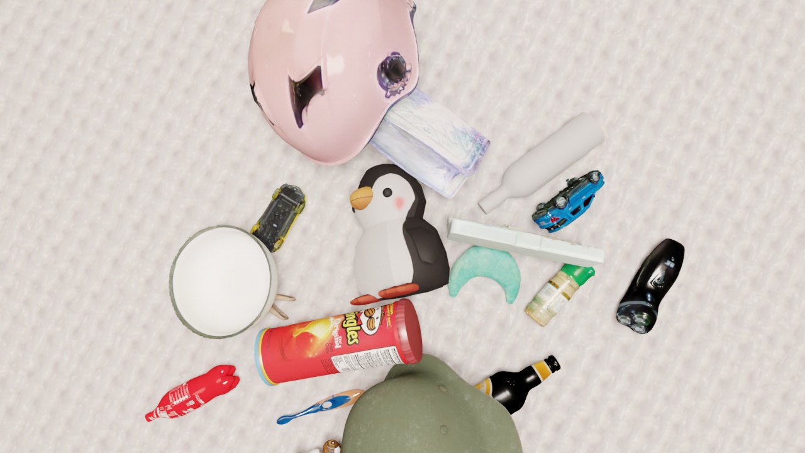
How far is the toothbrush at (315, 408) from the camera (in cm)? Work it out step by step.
Edges: (278, 418), (362, 393)
True size across the view ~ 12.8 cm
Size in pixels = sqrt((362 - 278)**2 + (418 - 393)**2) = 88 px
Focal length ~ 580 px
Depth = focal length * true size / size in pixels = 580 * 12.8 / 88 = 84.4 cm
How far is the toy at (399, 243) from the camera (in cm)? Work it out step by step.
Edges: (395, 165), (395, 298)
True size across the view ~ 18.5 cm
Size in pixels = 298 - 165 = 133 px
Depth = focal length * true size / size in pixels = 580 * 18.5 / 133 = 80.7 cm
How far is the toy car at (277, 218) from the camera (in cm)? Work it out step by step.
Edges: (297, 186), (263, 243)
True size across the view ~ 9.6 cm
Size in pixels = sqrt((297 - 263)**2 + (243 - 186)**2) = 66 px
Depth = focal length * true size / size in pixels = 580 * 9.6 / 66 = 84.4 cm
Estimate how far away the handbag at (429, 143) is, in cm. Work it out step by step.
Edges: (387, 112), (473, 172)
True size across the view ~ 14.6 cm
Size in pixels = sqrt((473 - 387)**2 + (172 - 112)**2) = 105 px
Depth = focal length * true size / size in pixels = 580 * 14.6 / 105 = 80.6 cm
